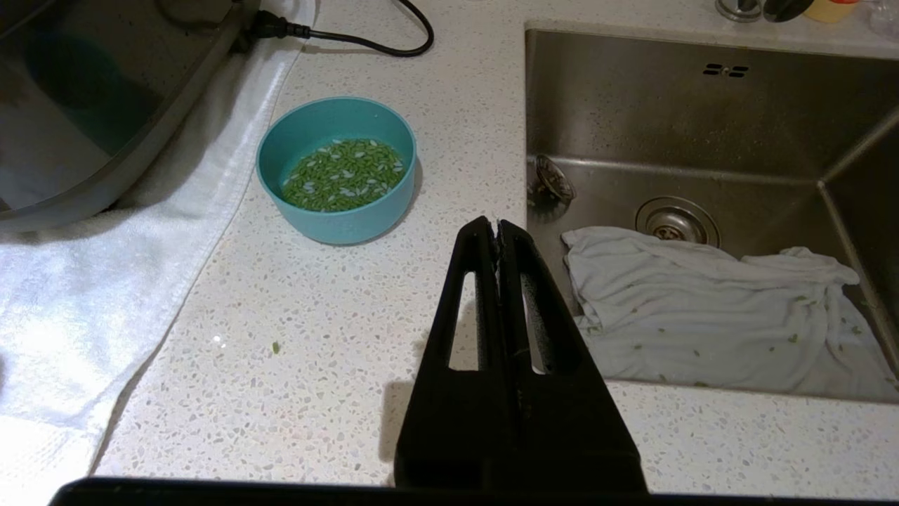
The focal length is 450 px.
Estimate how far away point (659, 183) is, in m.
0.647
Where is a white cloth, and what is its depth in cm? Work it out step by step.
Pixel: (700, 317)
Endpoints: (577, 299), (868, 326)
Span in the image = √((868 - 577)² + (326 - 299)²) = 292 px
Real span ≈ 36.6 cm
Distance = focal length · real span / span in the image = 450 · 36.6 / 292 = 56.4 cm
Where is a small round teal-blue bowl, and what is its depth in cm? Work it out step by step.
Pixel: (326, 120)
Endpoints: (336, 97), (336, 244)
Span in the image = 244 - 97 = 147 px
Real span ≈ 11.4 cm
Distance = focal length · real span / span in the image = 450 · 11.4 / 147 = 34.9 cm
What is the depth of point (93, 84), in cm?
25.7
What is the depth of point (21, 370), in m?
0.292
